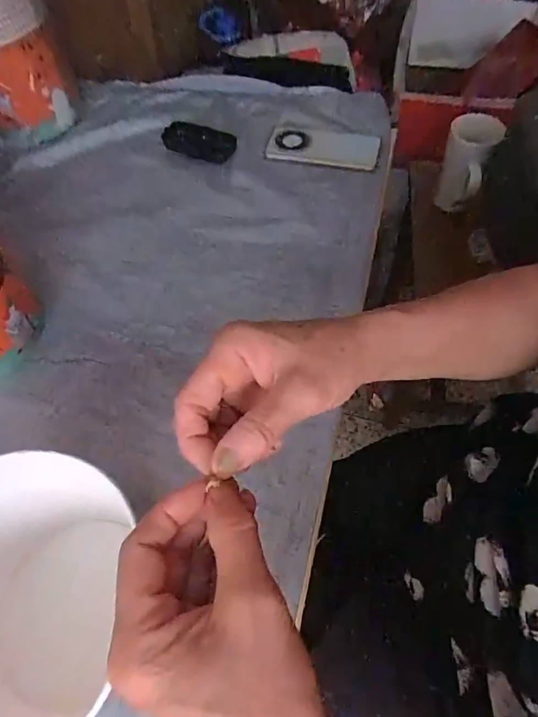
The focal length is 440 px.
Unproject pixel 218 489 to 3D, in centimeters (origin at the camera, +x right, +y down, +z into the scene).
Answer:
(-2.7, 6.9, 23.0)

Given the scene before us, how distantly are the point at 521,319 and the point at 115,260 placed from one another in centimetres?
44.1

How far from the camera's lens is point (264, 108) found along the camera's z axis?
666 millimetres

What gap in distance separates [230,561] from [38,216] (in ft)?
1.722

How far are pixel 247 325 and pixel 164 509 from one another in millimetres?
108

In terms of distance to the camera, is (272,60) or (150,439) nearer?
(150,439)

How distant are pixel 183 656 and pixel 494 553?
0.793ft

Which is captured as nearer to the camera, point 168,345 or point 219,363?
point 219,363

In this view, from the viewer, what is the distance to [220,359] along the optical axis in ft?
0.799

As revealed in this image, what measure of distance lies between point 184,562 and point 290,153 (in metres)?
0.572

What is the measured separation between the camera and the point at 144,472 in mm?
406

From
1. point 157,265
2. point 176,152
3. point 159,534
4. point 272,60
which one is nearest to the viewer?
point 159,534

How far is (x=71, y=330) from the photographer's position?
47.8cm

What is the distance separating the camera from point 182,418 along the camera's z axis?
24.1 centimetres

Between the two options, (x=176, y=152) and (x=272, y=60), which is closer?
(x=176, y=152)

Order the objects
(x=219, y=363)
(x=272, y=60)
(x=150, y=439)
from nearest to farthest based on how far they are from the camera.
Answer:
(x=219, y=363) → (x=150, y=439) → (x=272, y=60)

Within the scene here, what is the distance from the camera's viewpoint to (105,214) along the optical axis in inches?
22.39

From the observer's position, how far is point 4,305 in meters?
0.413

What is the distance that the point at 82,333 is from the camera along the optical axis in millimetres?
478

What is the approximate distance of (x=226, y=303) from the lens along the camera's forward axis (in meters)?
0.503

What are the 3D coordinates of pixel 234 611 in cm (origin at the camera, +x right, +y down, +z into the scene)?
(-1.5, 10.7, 18.4)

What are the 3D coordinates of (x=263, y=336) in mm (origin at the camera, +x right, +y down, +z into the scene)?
(-3, -13, 248)

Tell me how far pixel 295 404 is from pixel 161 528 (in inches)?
3.59
